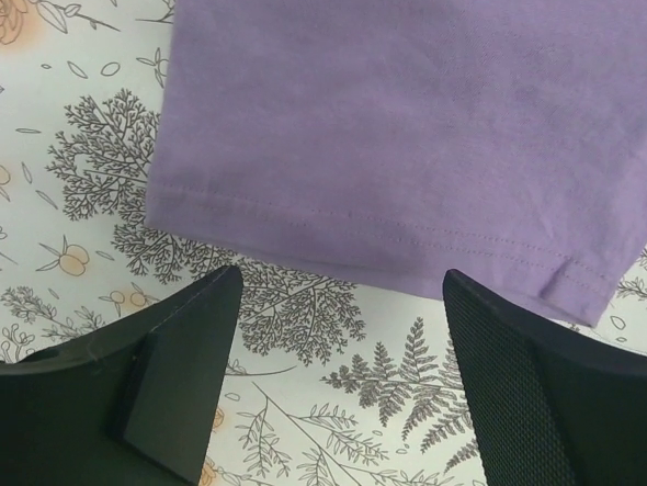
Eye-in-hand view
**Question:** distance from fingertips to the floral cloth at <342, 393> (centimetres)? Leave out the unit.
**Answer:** 7.7

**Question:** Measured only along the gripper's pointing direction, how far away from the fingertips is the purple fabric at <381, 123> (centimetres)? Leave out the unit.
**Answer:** 4.6

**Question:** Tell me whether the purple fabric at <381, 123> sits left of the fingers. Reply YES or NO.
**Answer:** NO

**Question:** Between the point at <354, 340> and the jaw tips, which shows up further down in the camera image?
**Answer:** the point at <354, 340>

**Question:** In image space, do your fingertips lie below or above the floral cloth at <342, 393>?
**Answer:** above

